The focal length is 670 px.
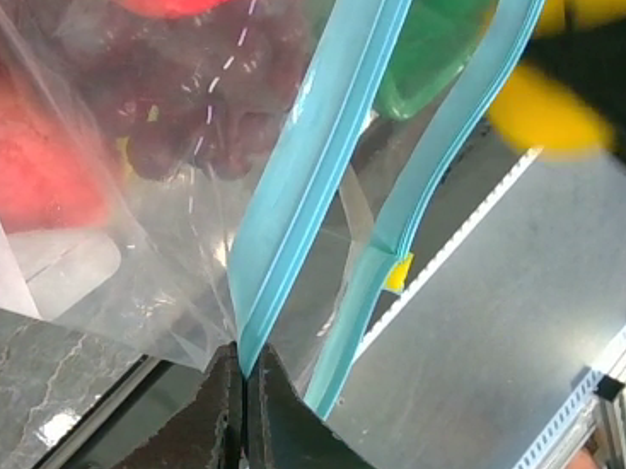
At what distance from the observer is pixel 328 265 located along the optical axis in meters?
0.442

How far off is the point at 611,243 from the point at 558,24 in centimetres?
50.9

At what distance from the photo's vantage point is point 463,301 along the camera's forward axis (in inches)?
22.45

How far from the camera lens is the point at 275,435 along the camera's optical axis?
92 mm

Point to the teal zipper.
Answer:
(338, 135)

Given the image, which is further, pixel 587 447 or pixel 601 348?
pixel 587 447

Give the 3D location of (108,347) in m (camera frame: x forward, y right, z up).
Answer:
(0.358, -0.113, -0.062)

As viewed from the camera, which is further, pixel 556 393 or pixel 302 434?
pixel 556 393

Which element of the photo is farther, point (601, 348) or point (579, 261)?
point (601, 348)

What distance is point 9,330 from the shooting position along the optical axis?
318 mm

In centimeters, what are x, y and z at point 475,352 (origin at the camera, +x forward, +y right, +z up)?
(60.9, 14.4, -10.6)

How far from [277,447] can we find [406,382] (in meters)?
0.483

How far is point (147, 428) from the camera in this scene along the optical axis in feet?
1.285

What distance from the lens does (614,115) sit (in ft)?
0.823

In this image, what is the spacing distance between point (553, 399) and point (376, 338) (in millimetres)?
338

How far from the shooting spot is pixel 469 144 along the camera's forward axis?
512 mm

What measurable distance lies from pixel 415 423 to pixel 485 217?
0.187 m

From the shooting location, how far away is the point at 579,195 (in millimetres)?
642
